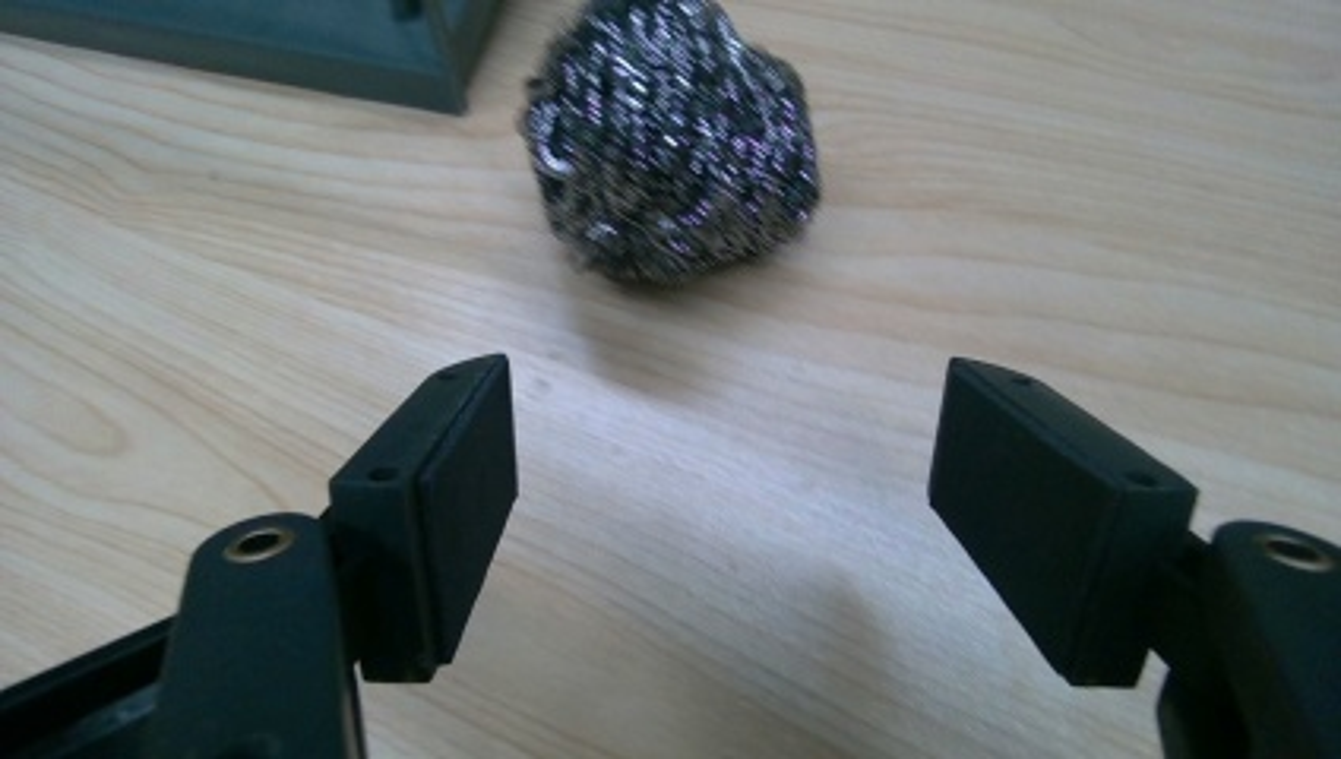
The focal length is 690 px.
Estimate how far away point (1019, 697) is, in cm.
11.6
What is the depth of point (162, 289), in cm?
16.4
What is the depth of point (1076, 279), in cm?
16.3
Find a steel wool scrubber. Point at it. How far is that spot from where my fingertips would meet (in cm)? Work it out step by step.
Where the fingertips would meet: at (723, 419), depth ~ 11.2 cm
Steel wool scrubber: at (672, 134), depth ~ 12.4 cm
Forward = object depth - fingertip depth = 12.4 - 11.2 = 1.2 cm
Right of the fingertips ~ -0.8 cm
Down from the fingertips ~ -5.1 cm
Distance = sqrt(forward**2 + right**2 + down**2) = sqrt(1.2**2 + (-0.8)**2 + (-5.1)**2) = 5.3 cm
